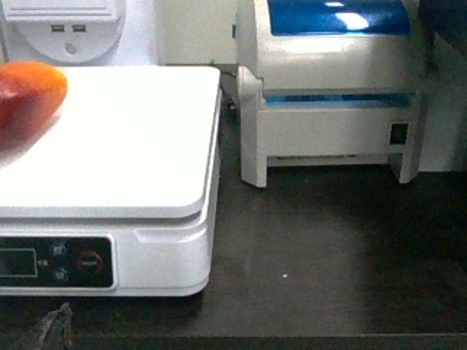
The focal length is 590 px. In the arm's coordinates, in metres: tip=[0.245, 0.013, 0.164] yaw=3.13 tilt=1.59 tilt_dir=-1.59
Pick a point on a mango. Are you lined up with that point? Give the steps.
Mango: at (0, 105)
Where the gripper would land if lowered straight down: below the picture
Gap right in the picture ~ -0.185 m
Gap up in the picture ~ 0.302 m
Picture right, in the arm's axes = (cos(yaw), sin(yaw)) = (cos(3.13), sin(3.13)) = (-1.000, 0.012)
Picture up, in the arm's axes = (-sin(yaw), cos(yaw)) = (-0.012, -1.000)
Move = gap right * picture right + gap up * picture up = -0.185 * (-1.000, 0.012) + 0.302 * (-0.012, -1.000) = (0.181, -0.304) m
Target = tip + move = (0.245, 0.013) + (0.181, -0.304) = (0.426, -0.291) m
Length of the move = sqrt(0.181**2 + (-0.304)**2) = 0.354 m
Lined up (within 0.02 m)? 0.354 >= 0.02, so no
